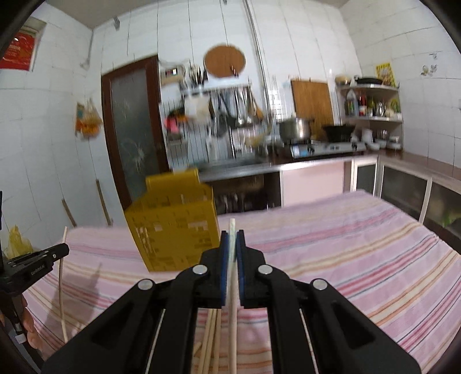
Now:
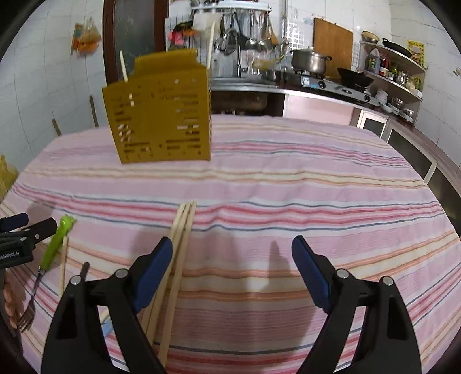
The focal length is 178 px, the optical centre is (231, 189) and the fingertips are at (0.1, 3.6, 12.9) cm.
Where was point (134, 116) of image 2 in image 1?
[157, 238]
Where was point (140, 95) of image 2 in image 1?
[159, 222]
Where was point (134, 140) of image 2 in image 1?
[158, 256]
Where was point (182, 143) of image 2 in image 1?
[199, 257]
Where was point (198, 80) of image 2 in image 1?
[206, 210]
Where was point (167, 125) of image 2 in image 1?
[185, 245]
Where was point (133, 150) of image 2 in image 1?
[159, 263]
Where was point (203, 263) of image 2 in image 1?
[232, 347]
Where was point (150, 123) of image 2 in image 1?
[171, 244]
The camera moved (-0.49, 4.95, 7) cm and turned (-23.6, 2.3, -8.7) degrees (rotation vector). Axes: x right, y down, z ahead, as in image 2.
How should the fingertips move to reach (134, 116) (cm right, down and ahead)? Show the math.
In image 1: (157, 238)
Lens distortion: too large to triangulate
Estimated depth ≈ 20.4 cm
Right of the camera ≈ -13.3 cm
Down from the camera ≈ -10.1 cm
Offset = (right, down, depth) − fingertips = (-13.3, -10.1, 20.4) − (0.1, 3.6, 12.9) = (-13.4, -13.7, 7.5) cm
Between the fingers? no
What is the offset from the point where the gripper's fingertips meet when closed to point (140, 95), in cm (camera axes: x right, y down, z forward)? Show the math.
In image 1: (159, 222)
Lens distortion: too large to triangulate
Estimated depth ≈ 18.6 cm
Right of the camera ≈ -11.8 cm
Down from the camera ≈ -12.2 cm
Offset = (right, down, depth) − fingertips = (-11.8, -12.2, 18.6) − (0.1, 3.6, 12.9) = (-11.9, -15.8, 5.7) cm
Between the fingers? no
